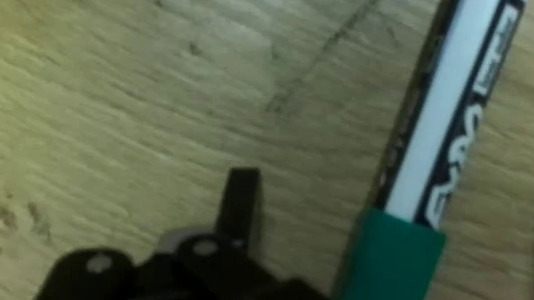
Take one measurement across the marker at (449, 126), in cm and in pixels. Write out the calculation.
Actual size ~ 1.8 cm
Opposite edges: (402, 109), (476, 136)
Size in the image = sqrt((476 - 402)**2 + (136 - 109)**2) = 79 px
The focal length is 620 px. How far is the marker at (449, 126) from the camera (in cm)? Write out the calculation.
Depth = focal length * actual size / size in the image = 620 * 1.8 / 79 = 14.1 cm
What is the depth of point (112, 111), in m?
0.161
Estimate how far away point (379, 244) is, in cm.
14.3
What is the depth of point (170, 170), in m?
0.160
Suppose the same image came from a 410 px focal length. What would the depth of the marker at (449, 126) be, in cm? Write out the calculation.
Depth = focal length * actual size / size in the image = 410 * 1.8 / 79 = 9.3 cm
